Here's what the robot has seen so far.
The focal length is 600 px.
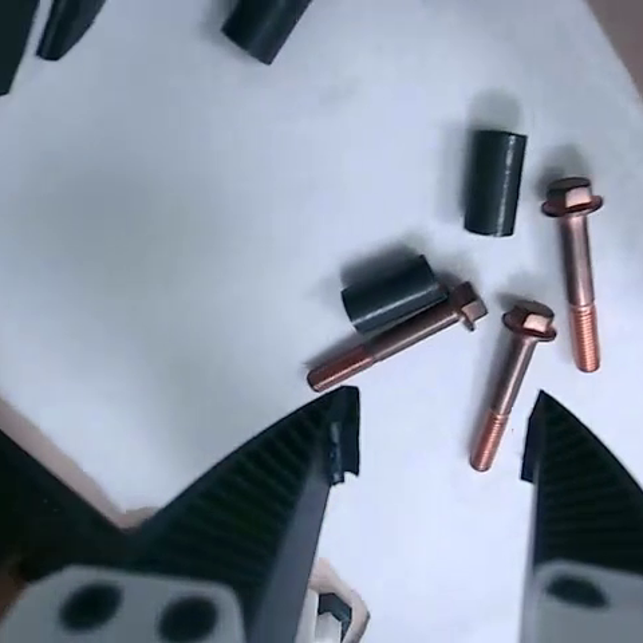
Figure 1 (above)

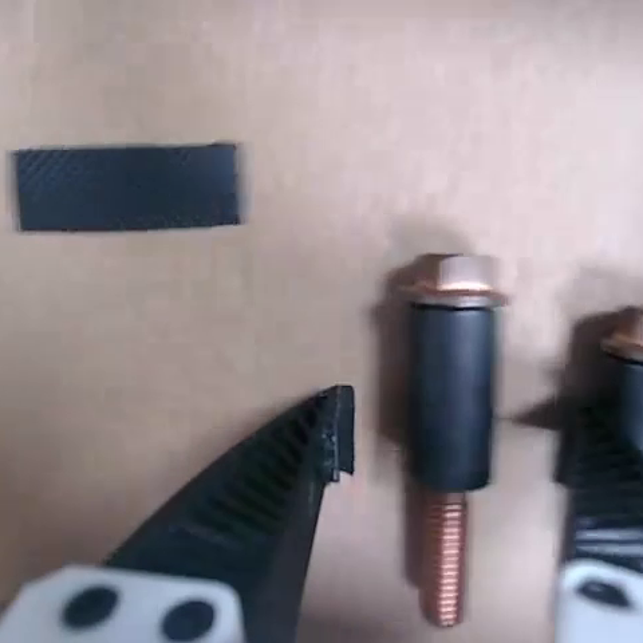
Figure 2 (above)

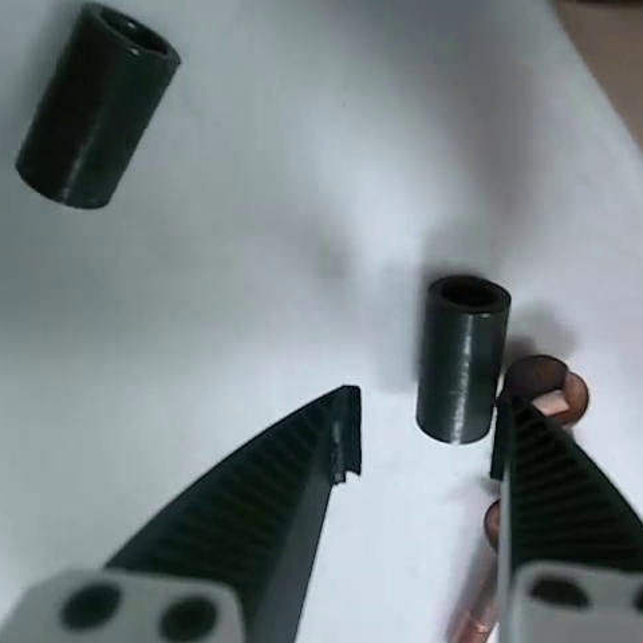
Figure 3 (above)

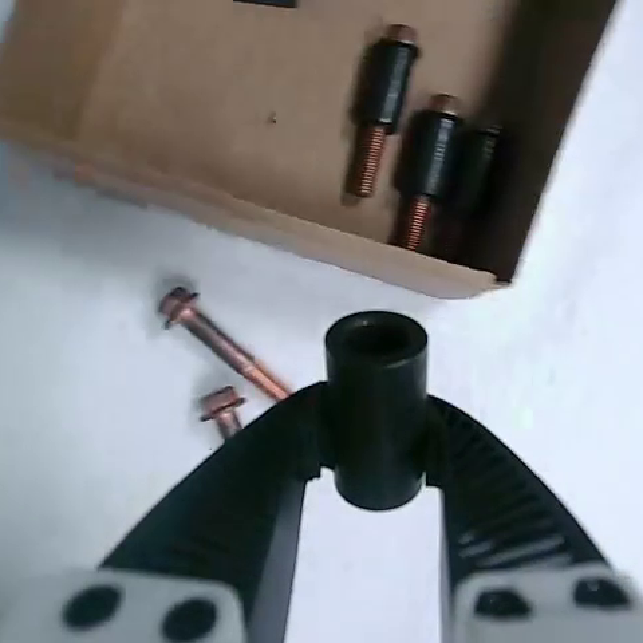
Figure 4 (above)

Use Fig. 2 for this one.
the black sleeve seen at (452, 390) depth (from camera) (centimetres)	11.9
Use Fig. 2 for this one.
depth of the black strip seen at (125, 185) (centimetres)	12.8
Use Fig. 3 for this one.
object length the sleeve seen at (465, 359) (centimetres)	3.5
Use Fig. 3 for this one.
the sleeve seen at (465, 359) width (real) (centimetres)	1.7
